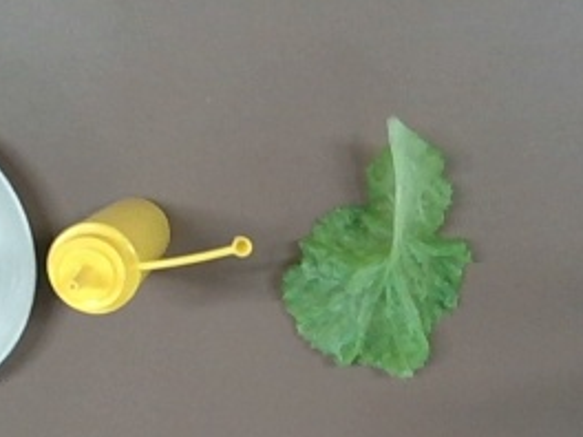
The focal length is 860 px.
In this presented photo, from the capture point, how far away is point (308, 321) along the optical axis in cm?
58.0

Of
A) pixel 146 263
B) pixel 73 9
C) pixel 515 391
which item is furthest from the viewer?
pixel 515 391

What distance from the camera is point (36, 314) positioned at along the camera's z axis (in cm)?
58.3

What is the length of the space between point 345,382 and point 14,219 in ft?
0.819

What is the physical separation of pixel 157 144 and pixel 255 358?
15.9cm

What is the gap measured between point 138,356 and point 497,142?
0.283 metres

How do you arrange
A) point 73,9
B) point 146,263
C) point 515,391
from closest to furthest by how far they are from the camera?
1. point 146,263
2. point 73,9
3. point 515,391

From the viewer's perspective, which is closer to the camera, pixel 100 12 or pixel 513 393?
pixel 100 12

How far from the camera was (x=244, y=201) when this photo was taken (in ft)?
1.891

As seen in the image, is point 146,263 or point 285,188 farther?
point 285,188

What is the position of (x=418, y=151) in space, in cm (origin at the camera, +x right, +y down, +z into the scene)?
(7.7, -4.0, 53.3)

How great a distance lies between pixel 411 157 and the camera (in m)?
0.531

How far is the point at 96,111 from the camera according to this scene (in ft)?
1.856

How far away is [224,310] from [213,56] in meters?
0.167

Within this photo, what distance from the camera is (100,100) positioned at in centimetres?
56.5

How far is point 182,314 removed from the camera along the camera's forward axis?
0.586 m

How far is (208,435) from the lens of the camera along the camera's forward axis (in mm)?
598

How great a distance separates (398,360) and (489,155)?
14.9 cm

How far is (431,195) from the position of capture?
0.553 m

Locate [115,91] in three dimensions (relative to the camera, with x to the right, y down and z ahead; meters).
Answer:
(-0.113, -0.080, 0.565)

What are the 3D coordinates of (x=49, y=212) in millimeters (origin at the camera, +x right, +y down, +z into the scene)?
(-162, -3, 574)

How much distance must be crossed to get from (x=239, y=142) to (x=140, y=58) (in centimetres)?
8.2
